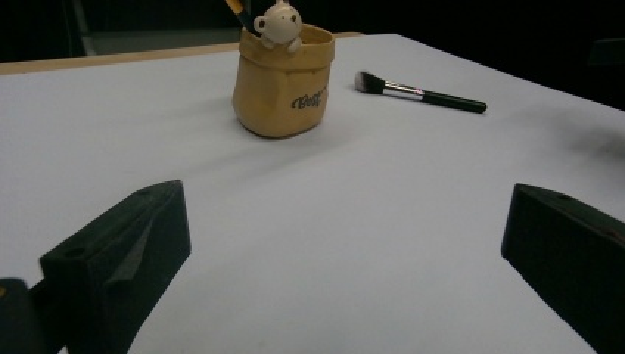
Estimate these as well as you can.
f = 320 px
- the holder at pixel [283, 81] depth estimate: 24 cm.
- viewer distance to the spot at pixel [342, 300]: 16 cm.
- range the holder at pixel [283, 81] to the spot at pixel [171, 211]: 18 cm.
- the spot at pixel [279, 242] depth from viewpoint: 18 cm.
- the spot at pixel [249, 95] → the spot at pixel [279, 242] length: 13 cm.
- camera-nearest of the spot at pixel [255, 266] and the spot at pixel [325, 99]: The spot at pixel [255, 266].
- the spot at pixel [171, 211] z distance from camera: 8 cm.
